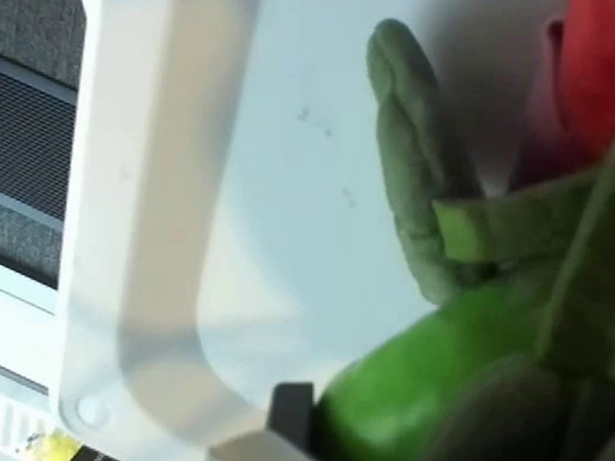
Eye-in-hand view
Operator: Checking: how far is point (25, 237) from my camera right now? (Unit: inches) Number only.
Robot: 58
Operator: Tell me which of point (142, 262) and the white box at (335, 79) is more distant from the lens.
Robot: point (142, 262)
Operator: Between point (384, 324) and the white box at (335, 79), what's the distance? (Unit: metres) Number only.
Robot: 0.07
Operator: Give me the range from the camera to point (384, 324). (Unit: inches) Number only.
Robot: 10
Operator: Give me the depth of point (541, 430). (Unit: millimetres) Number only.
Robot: 121
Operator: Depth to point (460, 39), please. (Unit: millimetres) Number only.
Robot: 205
